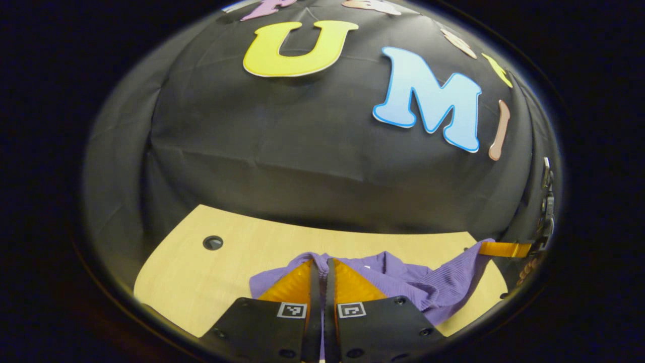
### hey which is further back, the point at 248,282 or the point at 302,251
The point at 302,251.

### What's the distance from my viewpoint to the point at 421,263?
14.2 in.

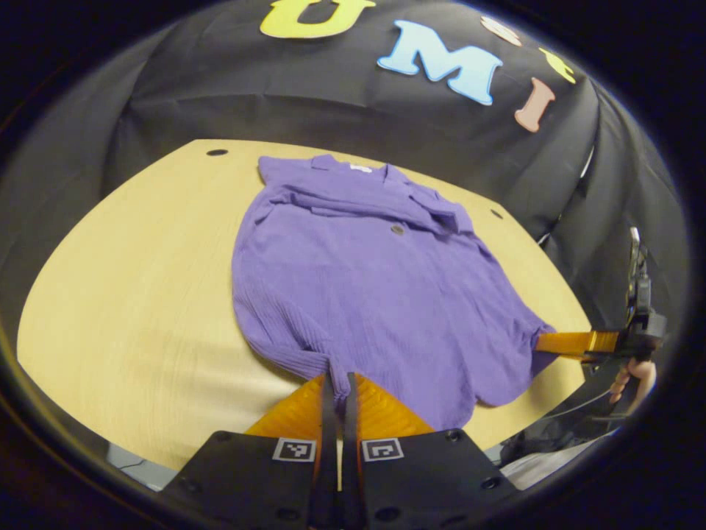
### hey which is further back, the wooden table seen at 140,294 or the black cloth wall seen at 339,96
The black cloth wall.

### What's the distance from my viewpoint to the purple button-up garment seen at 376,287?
11.0 in.

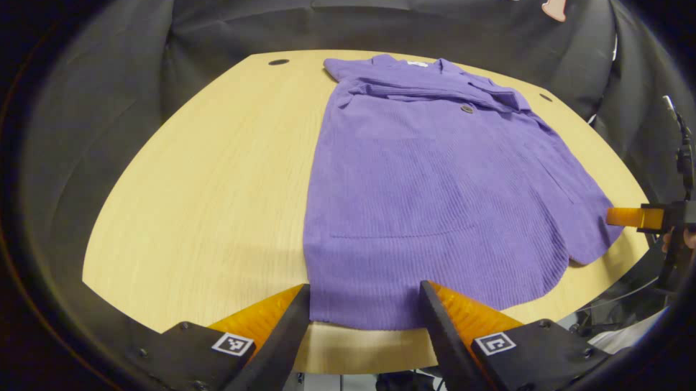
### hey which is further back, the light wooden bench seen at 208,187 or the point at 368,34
The point at 368,34.

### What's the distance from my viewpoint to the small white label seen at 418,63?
19.6 in.

